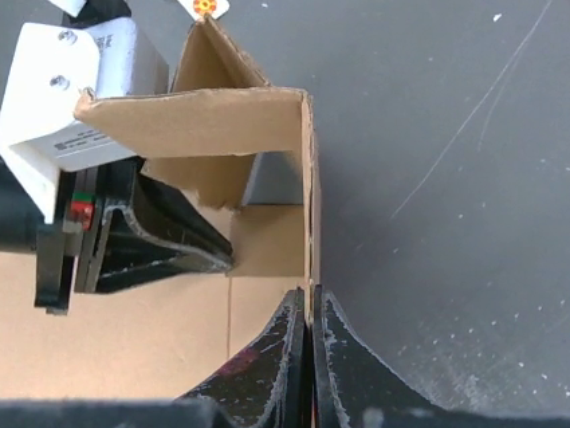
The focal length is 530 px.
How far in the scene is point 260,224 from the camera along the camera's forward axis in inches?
14.09

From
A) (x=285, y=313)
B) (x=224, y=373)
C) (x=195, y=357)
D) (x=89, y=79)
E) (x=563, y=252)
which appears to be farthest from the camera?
(x=195, y=357)

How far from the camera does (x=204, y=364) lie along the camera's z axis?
356 millimetres

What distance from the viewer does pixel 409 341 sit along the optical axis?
335mm

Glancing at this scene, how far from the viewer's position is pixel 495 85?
1.118 ft

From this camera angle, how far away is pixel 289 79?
36.8 centimetres

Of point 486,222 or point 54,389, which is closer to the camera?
point 486,222

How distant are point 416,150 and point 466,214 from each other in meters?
0.053

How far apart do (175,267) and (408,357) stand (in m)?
0.159

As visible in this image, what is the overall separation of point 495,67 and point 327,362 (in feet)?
1.011

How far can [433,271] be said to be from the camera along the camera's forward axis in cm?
33.7

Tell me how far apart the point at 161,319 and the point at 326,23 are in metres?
0.234

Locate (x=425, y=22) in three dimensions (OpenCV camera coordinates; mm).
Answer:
(96, -130, 354)

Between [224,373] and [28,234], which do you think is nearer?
[224,373]

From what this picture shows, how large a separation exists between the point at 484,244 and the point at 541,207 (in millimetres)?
43

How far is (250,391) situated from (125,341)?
1.022 ft

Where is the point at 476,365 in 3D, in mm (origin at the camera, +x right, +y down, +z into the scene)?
(123, 97, 325)

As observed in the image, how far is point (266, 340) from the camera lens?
105mm

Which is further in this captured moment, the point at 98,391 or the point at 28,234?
the point at 98,391

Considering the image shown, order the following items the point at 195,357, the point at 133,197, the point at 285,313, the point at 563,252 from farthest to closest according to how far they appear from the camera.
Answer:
1. the point at 195,357
2. the point at 563,252
3. the point at 133,197
4. the point at 285,313

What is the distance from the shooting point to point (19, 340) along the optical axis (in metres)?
0.382

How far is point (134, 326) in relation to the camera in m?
0.367

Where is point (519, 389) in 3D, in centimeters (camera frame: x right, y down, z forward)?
(14.9, 11.1, 31.9)
